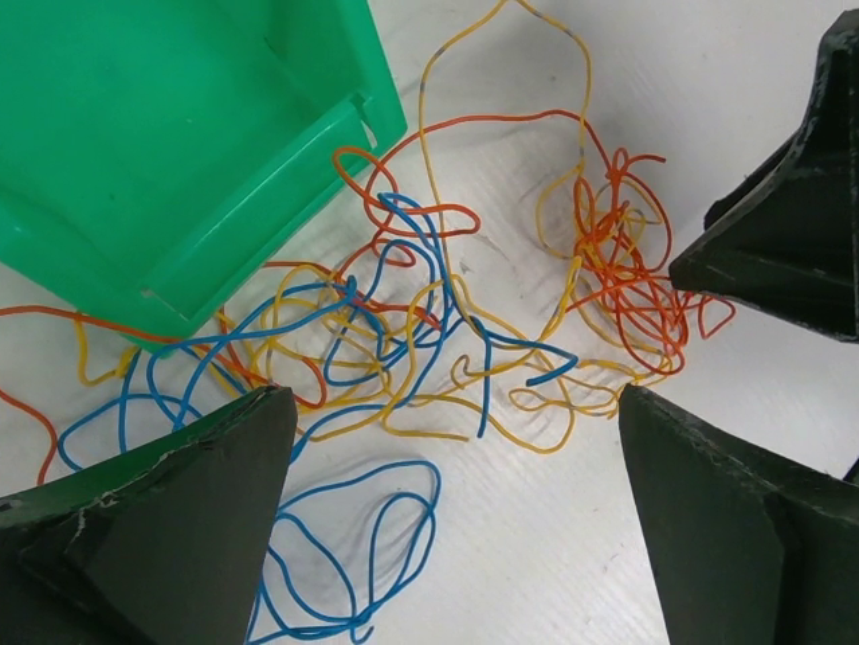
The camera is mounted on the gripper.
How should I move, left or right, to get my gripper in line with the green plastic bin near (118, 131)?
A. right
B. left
B
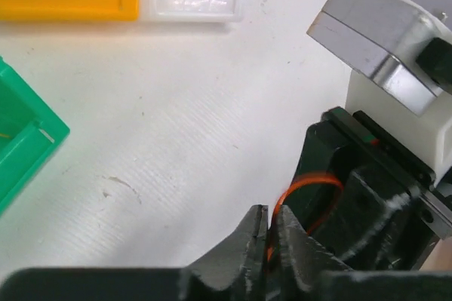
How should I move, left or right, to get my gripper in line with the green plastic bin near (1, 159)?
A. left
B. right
A
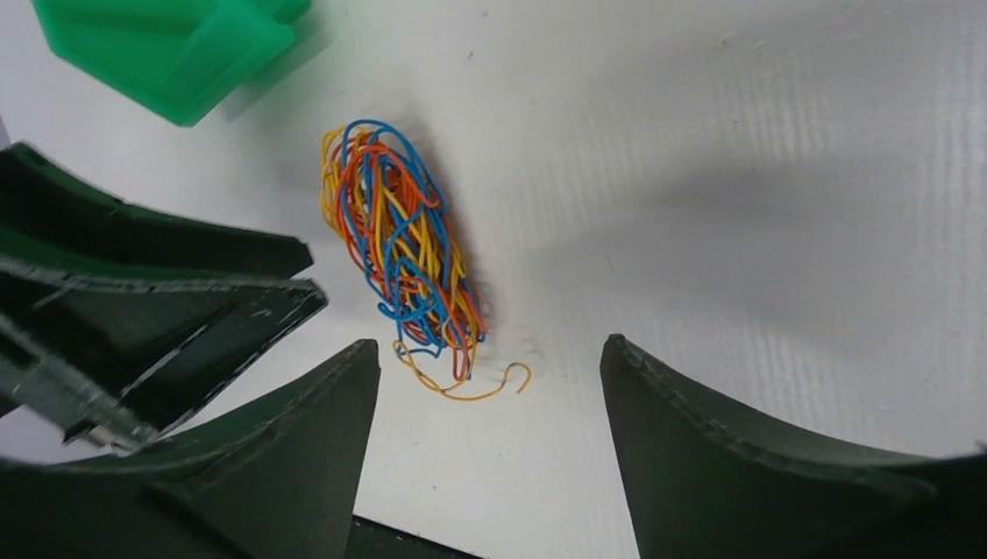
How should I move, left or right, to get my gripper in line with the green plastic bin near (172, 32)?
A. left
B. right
A
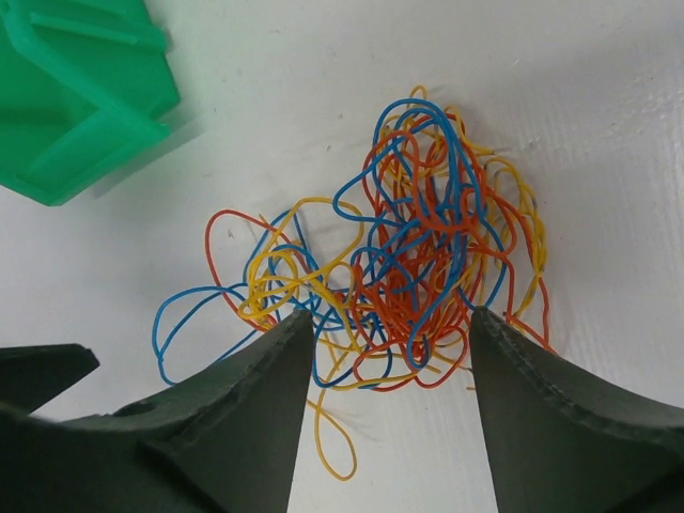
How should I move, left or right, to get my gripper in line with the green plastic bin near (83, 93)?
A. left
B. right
A
